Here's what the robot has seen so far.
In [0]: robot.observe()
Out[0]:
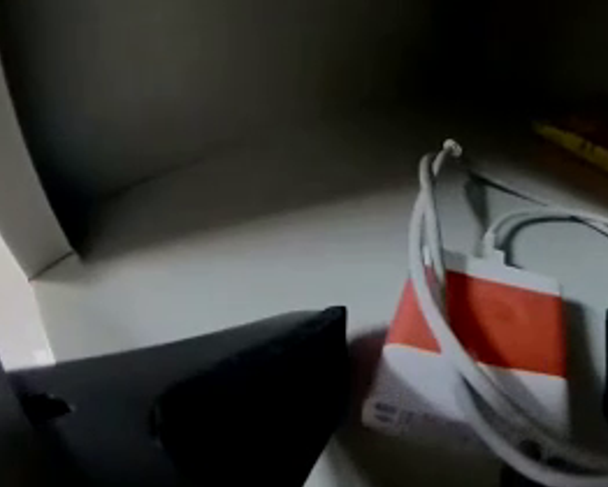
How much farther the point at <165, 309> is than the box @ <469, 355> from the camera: 5.6 centimetres.
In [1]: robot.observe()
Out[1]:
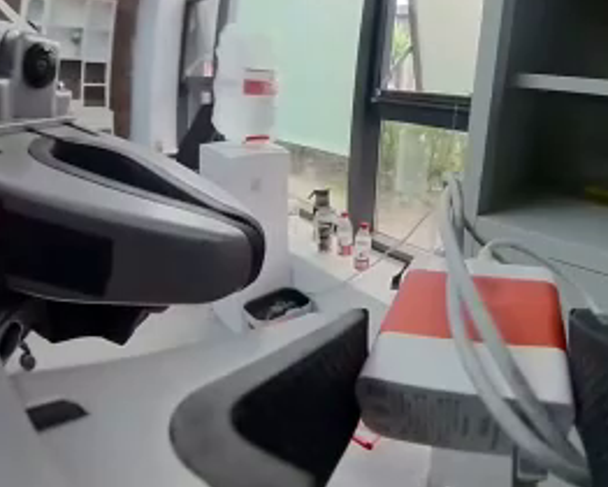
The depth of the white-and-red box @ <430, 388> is 7.8 centimetres.
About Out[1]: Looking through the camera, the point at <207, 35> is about 285.3 centimetres away.
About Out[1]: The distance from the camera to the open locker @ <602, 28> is 41.6 centimetres.
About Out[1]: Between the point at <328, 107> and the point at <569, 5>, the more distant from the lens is the point at <328, 107>.
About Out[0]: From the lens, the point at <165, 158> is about 19.2 centimetres away.
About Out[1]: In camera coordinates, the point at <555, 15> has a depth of 42.3 centimetres.
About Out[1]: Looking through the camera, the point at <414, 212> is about 157.3 centimetres away.
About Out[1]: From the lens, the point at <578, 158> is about 58.7 centimetres away.
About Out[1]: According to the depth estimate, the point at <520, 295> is 9.0 centimetres from the camera.
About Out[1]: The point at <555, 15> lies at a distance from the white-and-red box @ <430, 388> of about 68.9 centimetres.
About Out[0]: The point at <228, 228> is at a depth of 16.0 centimetres.
